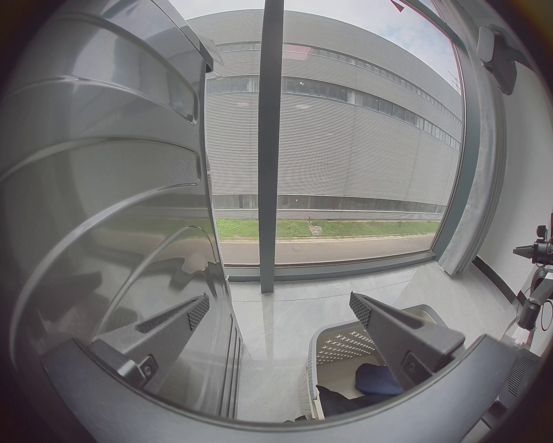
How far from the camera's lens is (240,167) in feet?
1.916

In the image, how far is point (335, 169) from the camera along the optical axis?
648 millimetres

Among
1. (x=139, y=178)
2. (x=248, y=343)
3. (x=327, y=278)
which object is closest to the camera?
(x=139, y=178)

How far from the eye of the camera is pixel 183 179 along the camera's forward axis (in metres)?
0.159

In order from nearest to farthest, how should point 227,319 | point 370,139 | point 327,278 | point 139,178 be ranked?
point 139,178, point 227,319, point 370,139, point 327,278

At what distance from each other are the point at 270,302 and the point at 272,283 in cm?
9.4

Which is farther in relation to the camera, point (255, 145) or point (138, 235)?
point (255, 145)

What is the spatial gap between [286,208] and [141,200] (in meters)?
0.643

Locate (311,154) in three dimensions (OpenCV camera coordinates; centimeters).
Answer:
(15.3, -28.7, 61.4)

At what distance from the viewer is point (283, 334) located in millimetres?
534

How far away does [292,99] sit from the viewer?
50.5 cm

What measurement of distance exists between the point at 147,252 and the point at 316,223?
2.419 ft

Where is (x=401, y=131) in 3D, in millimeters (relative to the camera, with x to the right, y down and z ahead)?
(656, -467, 565)

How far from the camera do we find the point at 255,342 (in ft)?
1.637

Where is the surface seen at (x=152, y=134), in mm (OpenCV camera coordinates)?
(-106, -74, 95)

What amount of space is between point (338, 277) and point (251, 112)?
94.5cm

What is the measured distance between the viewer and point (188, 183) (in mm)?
171

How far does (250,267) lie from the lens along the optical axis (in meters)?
0.832

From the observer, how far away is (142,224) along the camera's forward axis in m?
0.095

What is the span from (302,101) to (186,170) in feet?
1.940

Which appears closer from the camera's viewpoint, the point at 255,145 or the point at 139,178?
the point at 139,178

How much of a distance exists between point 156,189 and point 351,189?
766 millimetres
